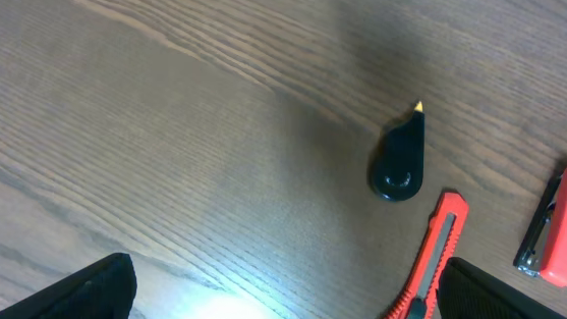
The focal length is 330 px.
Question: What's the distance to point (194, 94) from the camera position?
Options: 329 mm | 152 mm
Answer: 329 mm

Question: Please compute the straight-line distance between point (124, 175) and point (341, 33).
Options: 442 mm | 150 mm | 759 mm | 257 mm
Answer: 257 mm

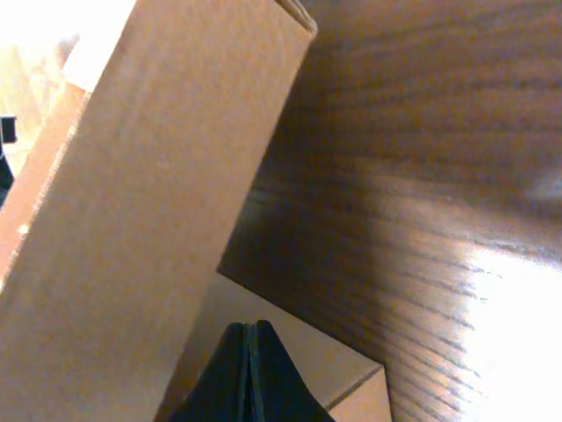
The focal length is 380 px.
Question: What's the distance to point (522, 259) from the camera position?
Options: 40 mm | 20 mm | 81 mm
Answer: 81 mm

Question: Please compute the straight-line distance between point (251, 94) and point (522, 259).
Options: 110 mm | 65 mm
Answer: 65 mm

